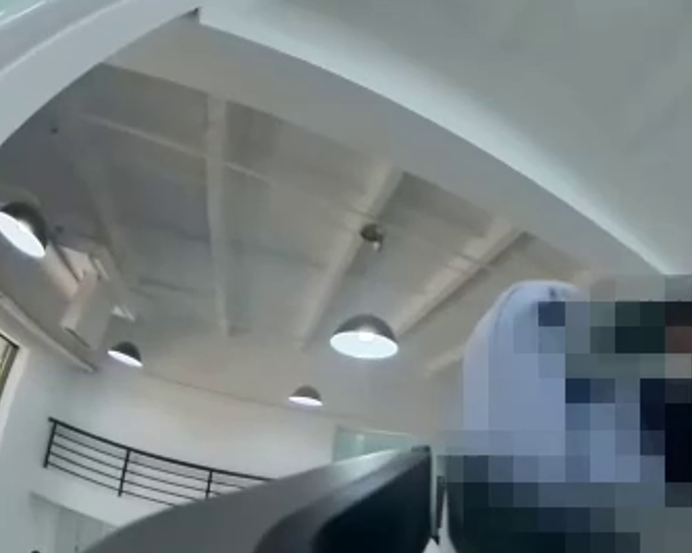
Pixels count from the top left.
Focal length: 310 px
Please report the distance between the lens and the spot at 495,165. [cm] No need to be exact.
95 cm.

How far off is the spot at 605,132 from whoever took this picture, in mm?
1986 mm.

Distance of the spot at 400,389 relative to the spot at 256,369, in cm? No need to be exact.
332 cm.

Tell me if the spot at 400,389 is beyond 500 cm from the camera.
Yep.

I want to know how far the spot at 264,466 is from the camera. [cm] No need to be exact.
571 cm.

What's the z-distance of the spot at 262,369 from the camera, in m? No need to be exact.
6.49 m.

